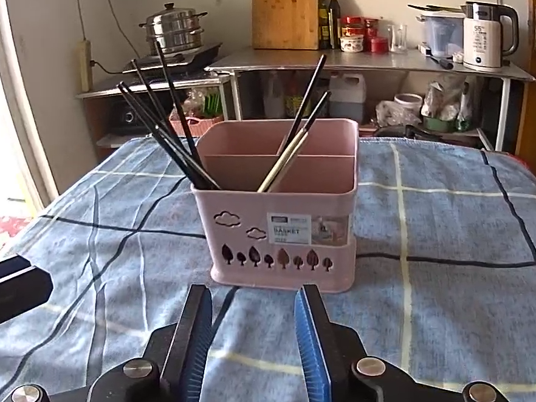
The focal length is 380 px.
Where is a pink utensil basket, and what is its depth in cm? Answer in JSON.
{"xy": [288, 237], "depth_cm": 33.8}
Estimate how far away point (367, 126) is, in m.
1.593
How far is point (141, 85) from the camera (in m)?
1.424
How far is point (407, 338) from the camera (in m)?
0.288
